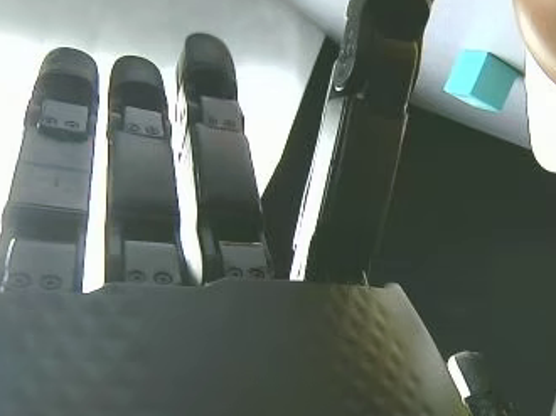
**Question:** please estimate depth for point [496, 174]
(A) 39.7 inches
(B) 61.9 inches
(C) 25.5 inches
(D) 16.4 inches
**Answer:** (C) 25.5 inches

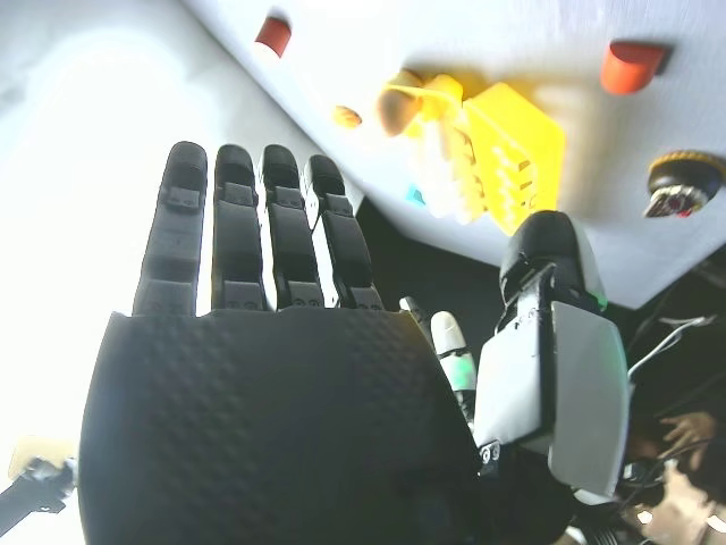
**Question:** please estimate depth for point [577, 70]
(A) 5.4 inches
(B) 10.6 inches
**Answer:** (B) 10.6 inches

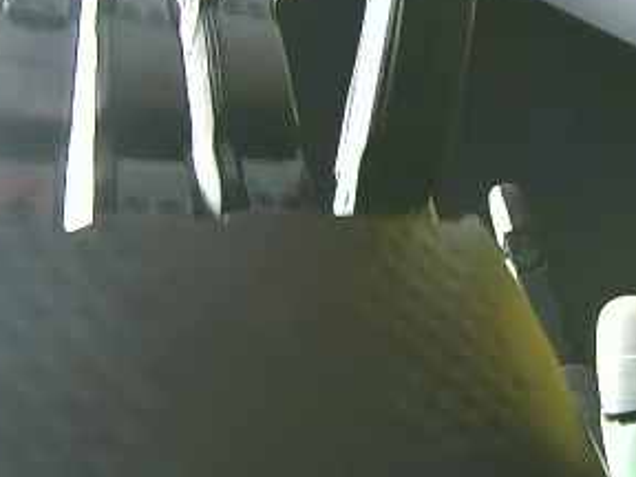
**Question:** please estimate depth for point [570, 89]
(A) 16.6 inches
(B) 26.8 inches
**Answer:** (B) 26.8 inches

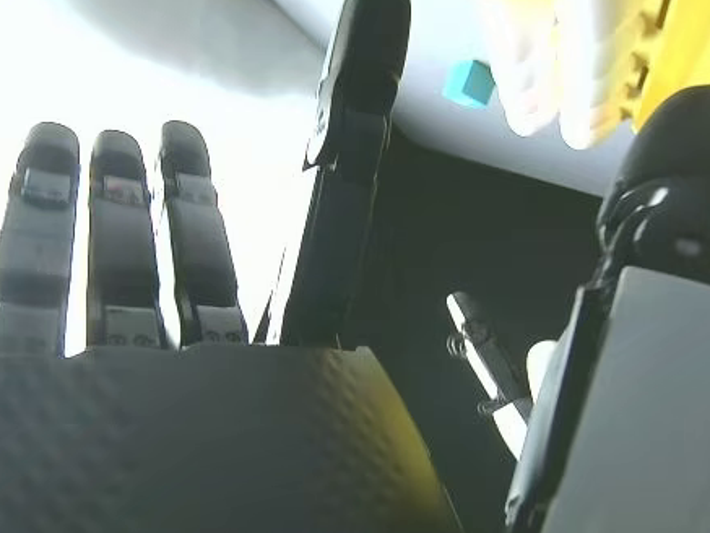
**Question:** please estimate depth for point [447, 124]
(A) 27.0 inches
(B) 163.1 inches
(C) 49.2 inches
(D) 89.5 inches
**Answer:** (A) 27.0 inches

